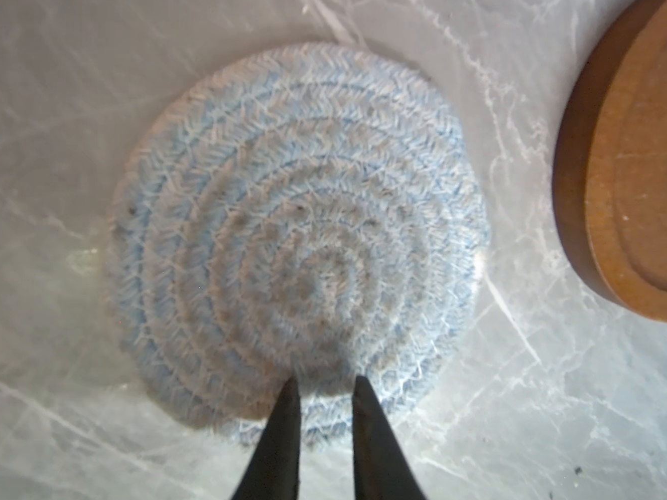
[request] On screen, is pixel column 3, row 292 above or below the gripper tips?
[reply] above
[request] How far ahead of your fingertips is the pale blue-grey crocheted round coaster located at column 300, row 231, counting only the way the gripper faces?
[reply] 14 millimetres
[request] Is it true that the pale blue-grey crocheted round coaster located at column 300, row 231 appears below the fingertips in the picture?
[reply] no
